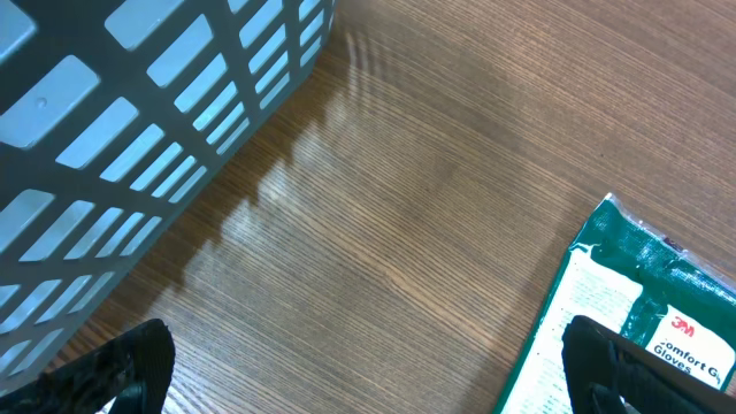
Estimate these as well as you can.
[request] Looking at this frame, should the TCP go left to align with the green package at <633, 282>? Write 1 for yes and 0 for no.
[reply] 0
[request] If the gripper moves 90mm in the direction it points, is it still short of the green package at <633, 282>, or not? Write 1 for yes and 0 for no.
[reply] 1
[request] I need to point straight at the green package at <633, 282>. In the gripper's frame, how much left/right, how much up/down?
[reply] right 183mm / down 87mm
